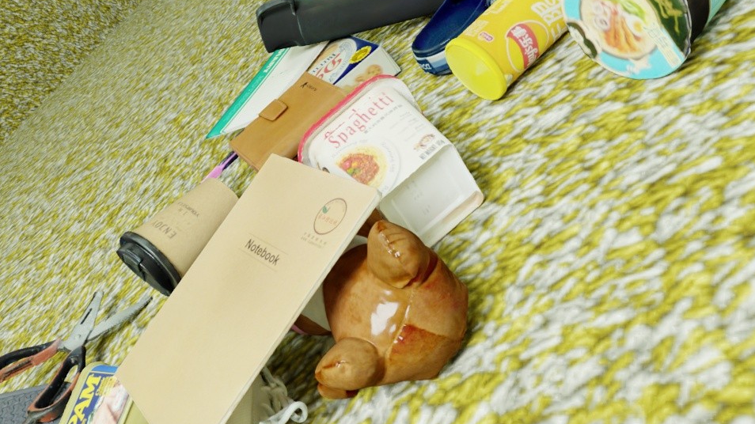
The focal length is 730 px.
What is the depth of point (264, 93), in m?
1.00
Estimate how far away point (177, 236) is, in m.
0.77
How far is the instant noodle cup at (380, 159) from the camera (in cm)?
61.3
